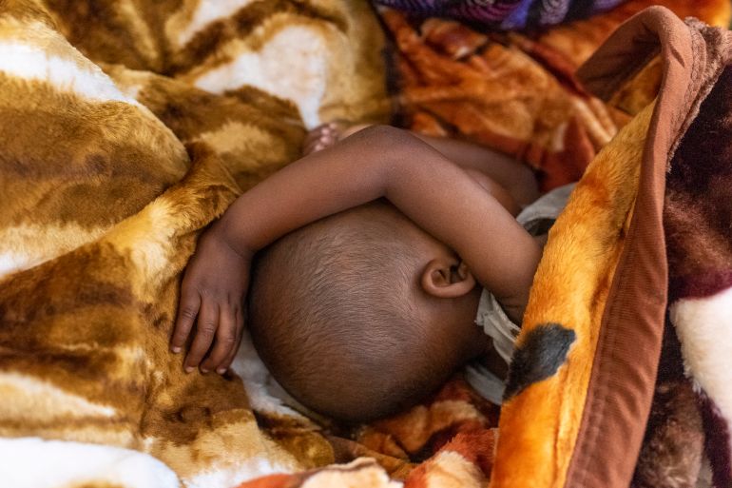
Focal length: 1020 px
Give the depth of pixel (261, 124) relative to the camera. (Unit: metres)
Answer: 0.750 m.
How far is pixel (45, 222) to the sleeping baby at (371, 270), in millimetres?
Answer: 203 mm.
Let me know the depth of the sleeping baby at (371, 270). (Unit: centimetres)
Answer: 65.4 cm.
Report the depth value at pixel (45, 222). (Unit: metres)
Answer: 0.616 m.
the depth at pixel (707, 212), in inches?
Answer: 23.8 in.
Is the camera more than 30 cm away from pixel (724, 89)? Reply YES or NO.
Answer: YES.
